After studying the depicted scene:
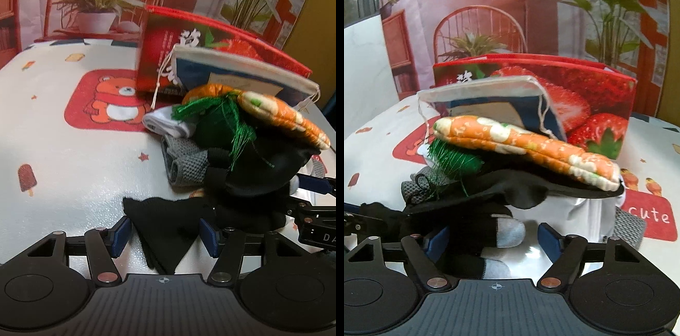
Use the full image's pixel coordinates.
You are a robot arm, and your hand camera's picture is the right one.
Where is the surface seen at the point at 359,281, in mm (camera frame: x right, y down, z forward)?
(-50, 37, 40)

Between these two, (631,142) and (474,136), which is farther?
(631,142)

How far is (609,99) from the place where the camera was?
21.6 centimetres

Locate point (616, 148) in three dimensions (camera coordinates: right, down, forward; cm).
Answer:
(15.5, -3.1, 25.4)

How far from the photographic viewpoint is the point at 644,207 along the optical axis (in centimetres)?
20.7

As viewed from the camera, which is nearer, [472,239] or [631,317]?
[631,317]

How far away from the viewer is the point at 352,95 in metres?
0.812

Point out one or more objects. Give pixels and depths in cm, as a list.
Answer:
- black-and-grey sock [503, 230]: 13.9 cm
- red strawberry box [594, 85]: 21.3 cm

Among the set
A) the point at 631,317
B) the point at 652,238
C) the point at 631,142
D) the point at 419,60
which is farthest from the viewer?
the point at 419,60

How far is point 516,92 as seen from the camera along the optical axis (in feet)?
0.494

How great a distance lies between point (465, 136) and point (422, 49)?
0.822 metres

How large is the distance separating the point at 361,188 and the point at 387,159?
0.077m

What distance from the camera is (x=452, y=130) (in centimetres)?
15.3

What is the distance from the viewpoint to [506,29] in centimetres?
55.9

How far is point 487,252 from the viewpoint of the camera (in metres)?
0.165

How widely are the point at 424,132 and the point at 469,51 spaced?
1.584ft

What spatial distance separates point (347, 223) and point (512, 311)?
15.5cm

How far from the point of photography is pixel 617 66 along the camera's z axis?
1.684 ft
